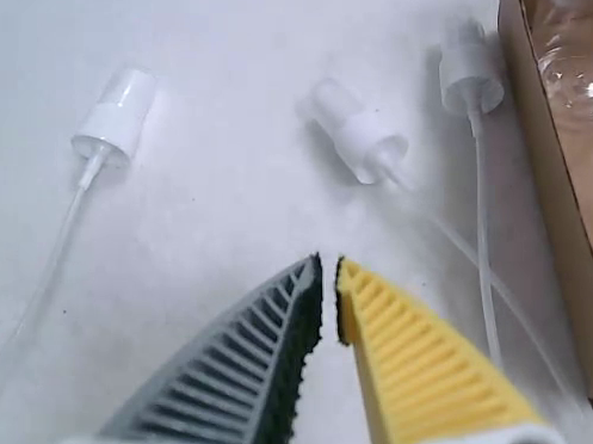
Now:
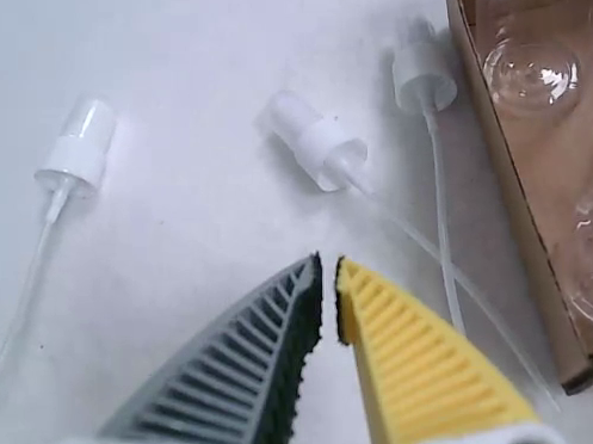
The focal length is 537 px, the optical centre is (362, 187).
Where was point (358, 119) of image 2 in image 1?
[399, 115]
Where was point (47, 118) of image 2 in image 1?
[84, 84]
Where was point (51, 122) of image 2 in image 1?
[89, 88]
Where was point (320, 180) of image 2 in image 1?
[358, 172]
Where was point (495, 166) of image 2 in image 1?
[538, 174]
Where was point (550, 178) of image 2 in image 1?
[592, 192]
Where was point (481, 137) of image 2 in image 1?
[524, 145]
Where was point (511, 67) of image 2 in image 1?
[559, 77]
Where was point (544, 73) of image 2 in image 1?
[591, 86]
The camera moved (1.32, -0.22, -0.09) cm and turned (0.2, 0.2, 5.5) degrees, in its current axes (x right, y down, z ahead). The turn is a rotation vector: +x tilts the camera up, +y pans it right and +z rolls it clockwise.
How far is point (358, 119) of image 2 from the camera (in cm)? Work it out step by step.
In image 1: (399, 115)
Lens distortion: small
Corrected for the turn = (399, 115) rotated by (-0.2, -0.2, -5.5) degrees = (390, 114)
Shift in x = 390 - 358 = 32 px
Pixels from centre = 390 - 362 = 28 px
Depth = (focal length * move right - pixels from centre * move ahead) / shift = (537 * 1.32 - 28 * (-0.09)) / 32 = (708.84 - (-2.52)) / 32 = 711.36 / 32 = 22.2 cm
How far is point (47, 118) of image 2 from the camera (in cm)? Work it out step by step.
In image 1: (84, 84)
Lens distortion: small
Corrected for the turn = (84, 84) rotated by (-0.2, -0.2, -5.5) degrees = (73, 113)
Shift in x = 73 - 47 = 26 px
Pixels from centre = 73 - 362 = -289 px
Depth = (focal length * move right - pixels from centre * move ahead) / shift = (537 * 1.32 - (-289) * (-0.09)) / 26 = (708.84 - 26.01) / 26 = 682.83 / 26 = 26.3 cm
